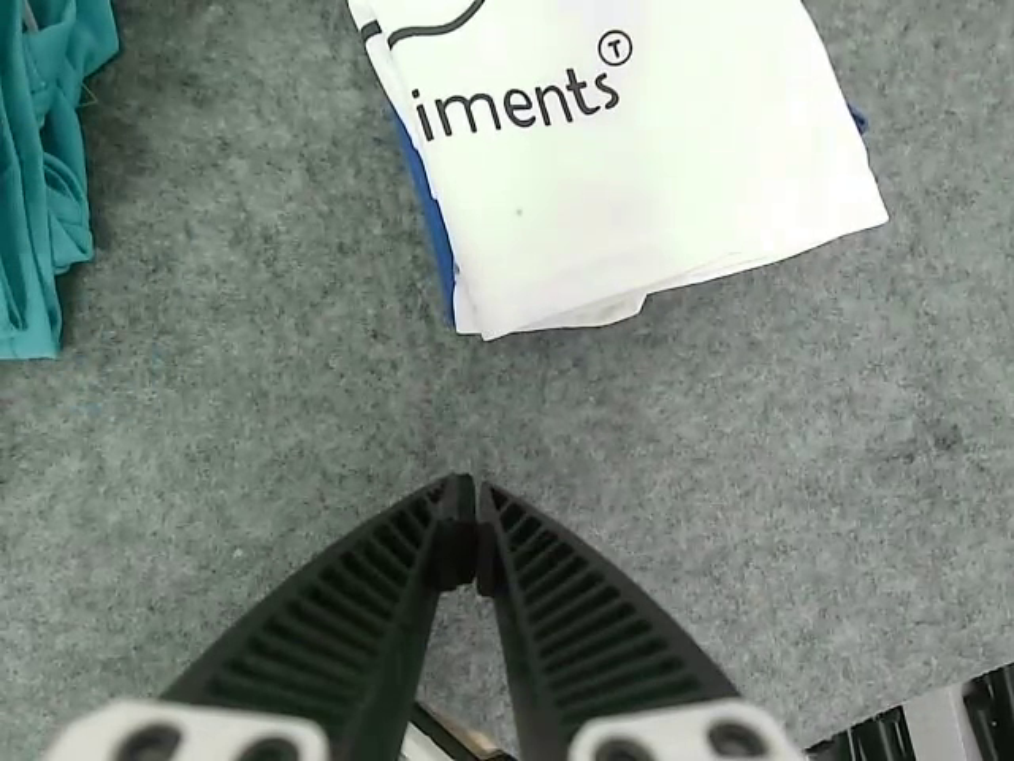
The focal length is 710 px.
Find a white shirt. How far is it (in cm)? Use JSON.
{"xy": [634, 143], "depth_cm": 24.4}
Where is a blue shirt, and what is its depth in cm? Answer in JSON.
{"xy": [423, 208], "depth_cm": 26.0}
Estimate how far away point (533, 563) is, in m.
0.110
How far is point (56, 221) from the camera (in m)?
0.226
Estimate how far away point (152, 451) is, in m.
0.244
